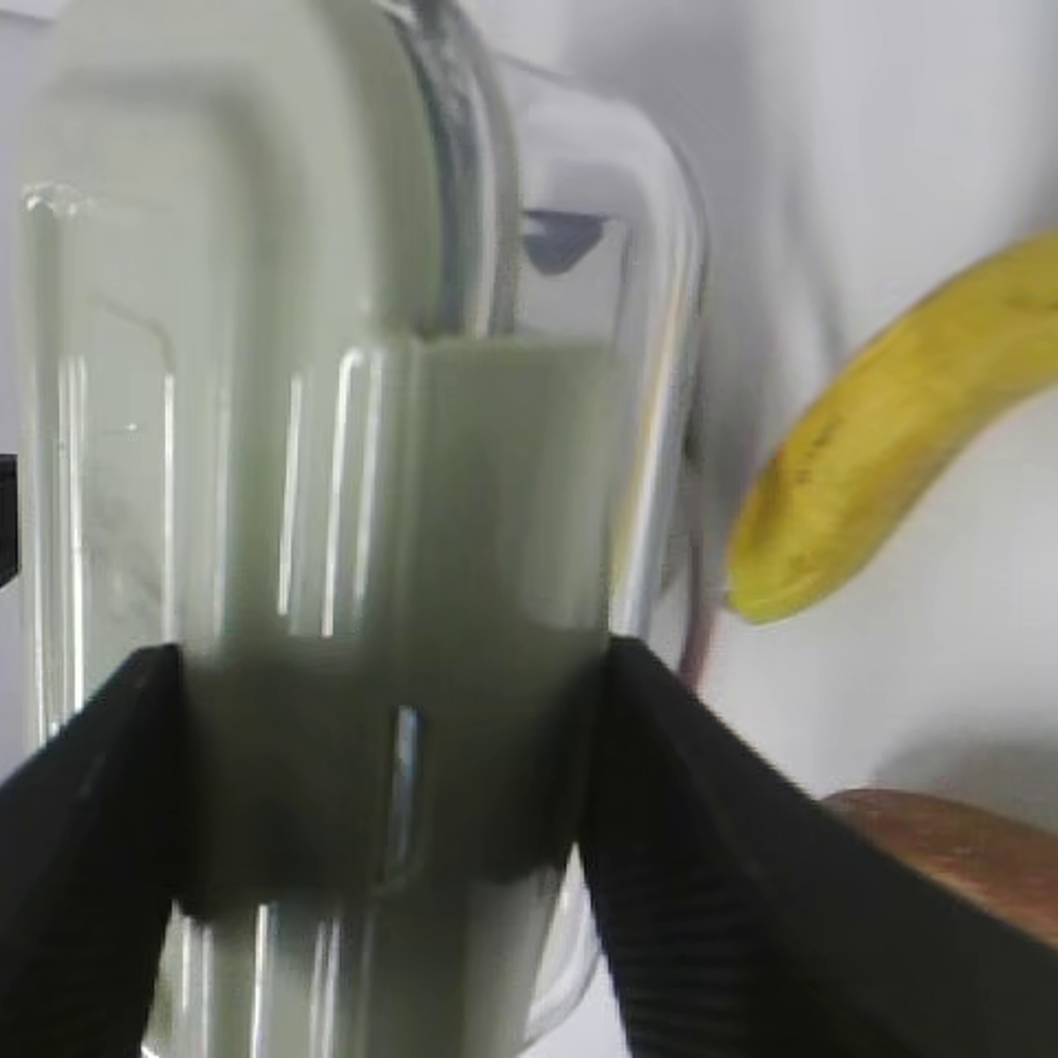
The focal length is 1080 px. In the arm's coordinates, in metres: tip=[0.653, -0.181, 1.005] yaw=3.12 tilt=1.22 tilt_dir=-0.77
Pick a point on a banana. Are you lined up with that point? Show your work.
Banana: at (1001, 331)
Going straight down, the gripper lands at: (382, 716)
Offset right in the picture ≈ -0.034 m, ignoring height (the point only appears right of the landing spot because of the viewpoint)
Offset up in the picture ≈ 0.096 m
Picture right, in the arm's axes = (cos(yaw), sin(yaw)) = (cos(3.12), sin(3.12)) = (-1.000, 0.022)
Picture up, in the arm's axes = (-sin(yaw), cos(yaw)) = (-0.022, -1.000)
Move = offset right * picture right + offset up * picture up = -0.034 * (-1.000, 0.022) + 0.096 * (-0.022, -1.000) = (0.032, -0.097) m
New position = tip + move = (0.653, -0.181) + (0.032, -0.097) = (0.685, -0.278) m
Distance to move = sqrt(0.032^2 + (-0.097)^2) = 0.102 m
Lined up (within 0.02 m)? 0.102 >= 0.02, so no
